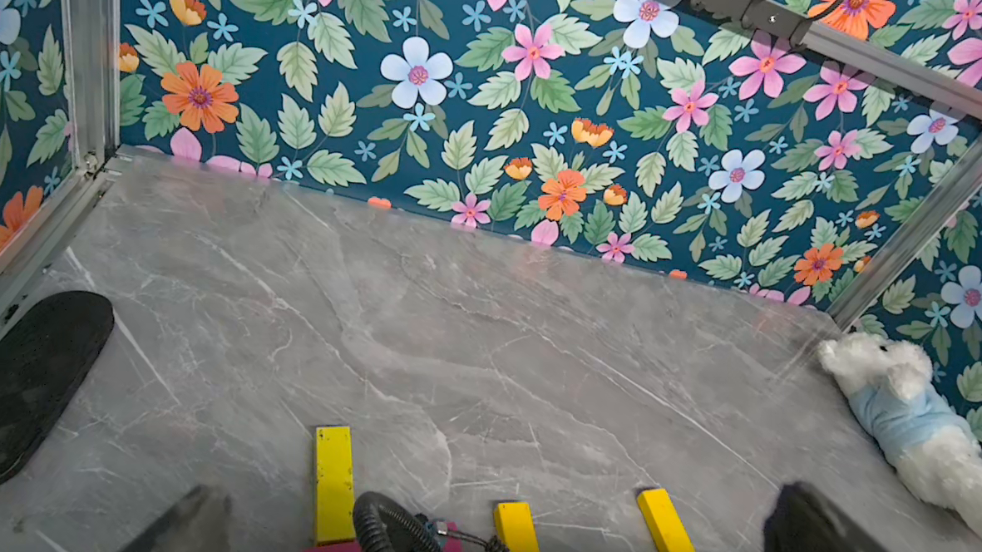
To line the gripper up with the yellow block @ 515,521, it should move 0cm right and 36cm down.
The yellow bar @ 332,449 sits 43cm from the gripper's fingertips.
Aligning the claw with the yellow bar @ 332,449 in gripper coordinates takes 15cm left and 30cm down.
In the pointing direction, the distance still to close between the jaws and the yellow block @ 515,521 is 24cm.
